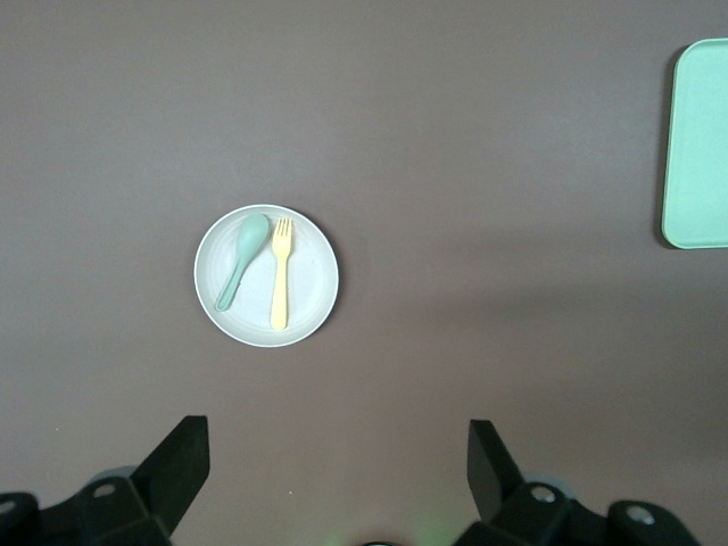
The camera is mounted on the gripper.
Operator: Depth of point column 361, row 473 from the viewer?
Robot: around 678 mm
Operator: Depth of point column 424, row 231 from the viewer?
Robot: around 612 mm
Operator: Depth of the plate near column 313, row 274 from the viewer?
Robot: around 623 mm
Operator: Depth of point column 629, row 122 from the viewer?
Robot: around 581 mm
